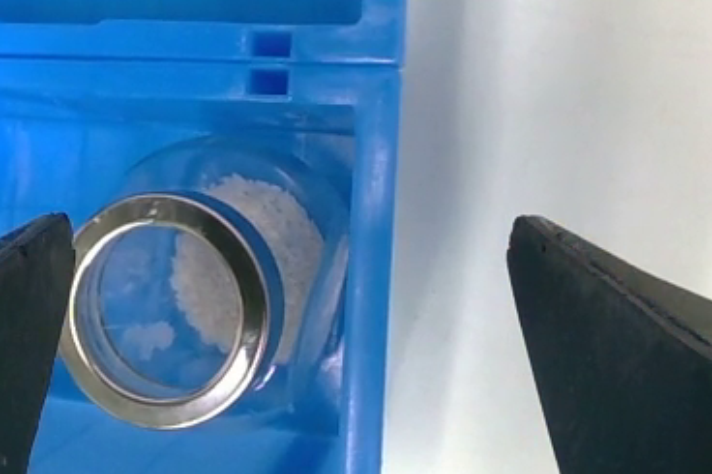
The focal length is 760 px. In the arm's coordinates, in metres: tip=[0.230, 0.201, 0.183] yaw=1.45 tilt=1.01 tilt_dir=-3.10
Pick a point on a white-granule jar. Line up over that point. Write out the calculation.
White-granule jar: pixel (180, 306)
Where the gripper would land: (345, 228)
Gap right in the image ~ -0.051 m
Gap up in the image ~ -0.022 m
Image right, in the arm's axes = (cos(yaw), sin(yaw)) = (cos(1.45), sin(1.45)) = (0.121, 0.993)
Image up, in the arm's axes = (-sin(yaw), cos(yaw)) = (-0.993, 0.121)
Move = gap right * image right + gap up * image up = -0.051 * (0.121, 0.993) + (-0.022) * (-0.993, 0.121) = (0.016, -0.053) m
New position = tip + move = (0.230, 0.201) + (0.016, -0.053) = (0.246, 0.148) m
Distance to move = sqrt(0.016**2 + (-0.053)**2) = 0.055 m
Lined up already (within 0.02 m)? 0.055 >= 0.02, so no
